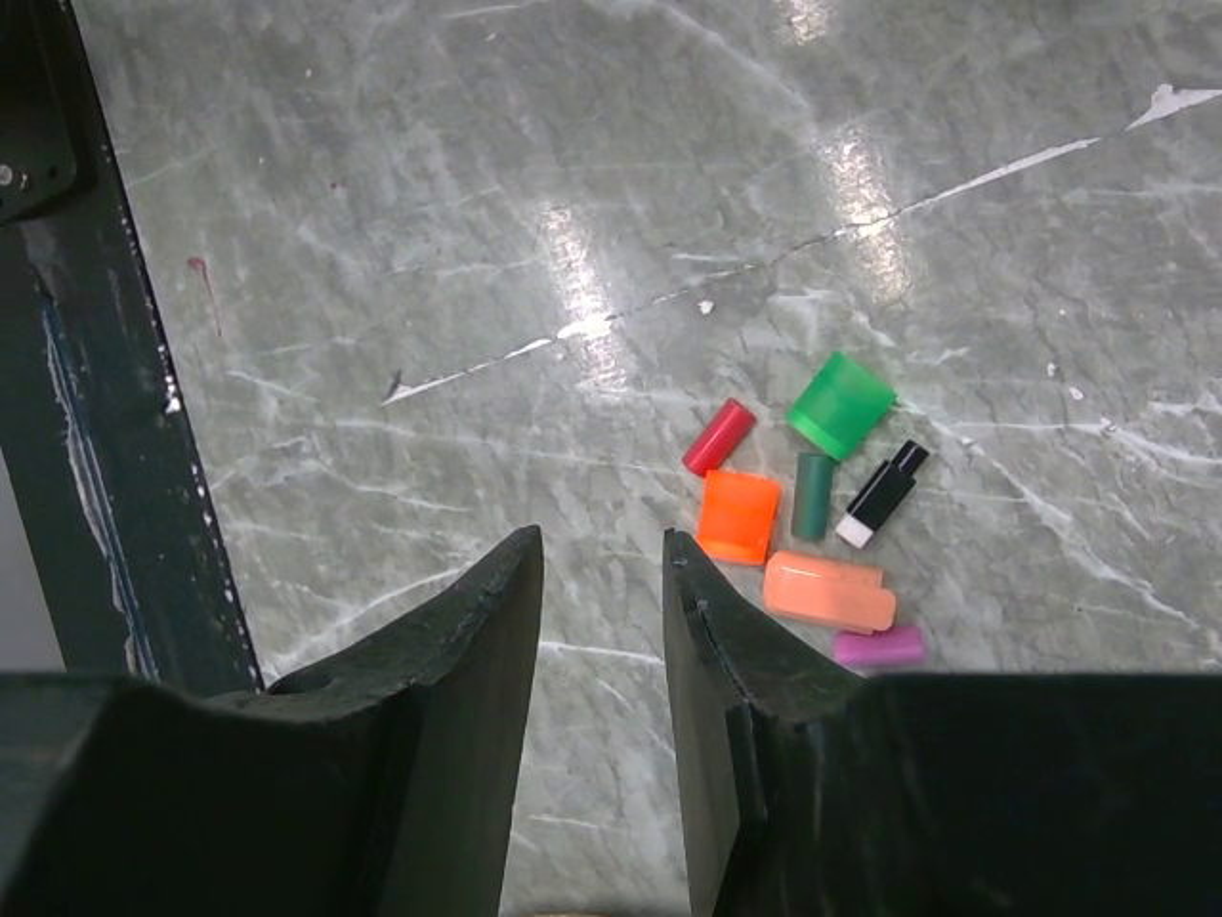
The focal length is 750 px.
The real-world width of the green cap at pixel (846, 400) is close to 1.0 inches.
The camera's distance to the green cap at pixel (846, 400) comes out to 10.2 inches.
